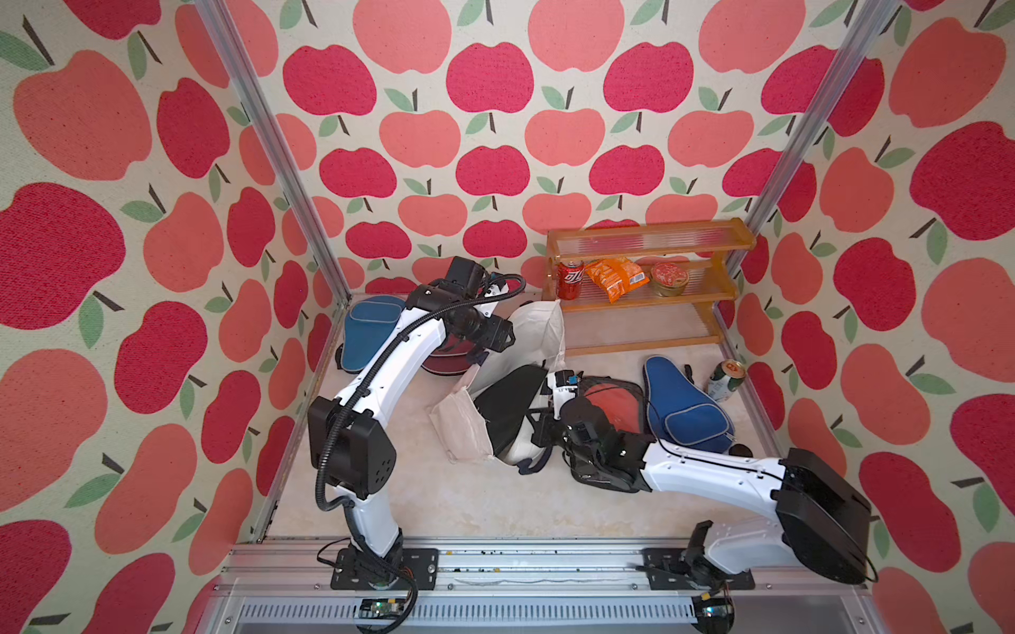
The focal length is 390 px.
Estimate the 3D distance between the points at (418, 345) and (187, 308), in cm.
45.1
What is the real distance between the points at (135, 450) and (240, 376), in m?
0.235
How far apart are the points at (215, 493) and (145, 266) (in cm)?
43.0
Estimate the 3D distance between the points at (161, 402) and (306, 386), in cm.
47.1
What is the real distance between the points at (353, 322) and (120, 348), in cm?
57.5
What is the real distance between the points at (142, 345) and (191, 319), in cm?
10.0
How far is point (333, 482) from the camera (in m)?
0.528
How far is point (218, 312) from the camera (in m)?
0.731
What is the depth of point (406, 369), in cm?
52.9
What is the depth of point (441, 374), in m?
1.024
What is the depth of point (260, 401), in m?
0.863
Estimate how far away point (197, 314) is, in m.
0.681
